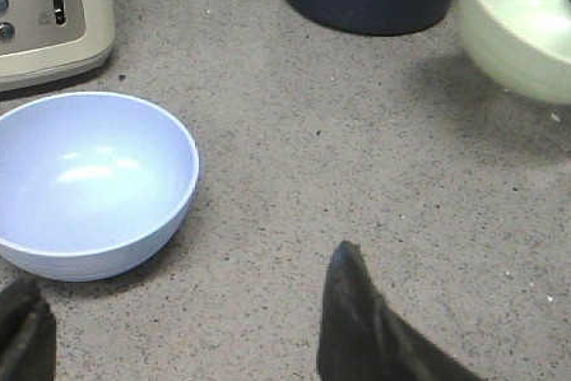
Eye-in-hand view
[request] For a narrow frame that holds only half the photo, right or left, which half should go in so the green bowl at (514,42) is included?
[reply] right
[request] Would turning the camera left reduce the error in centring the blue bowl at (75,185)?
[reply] yes
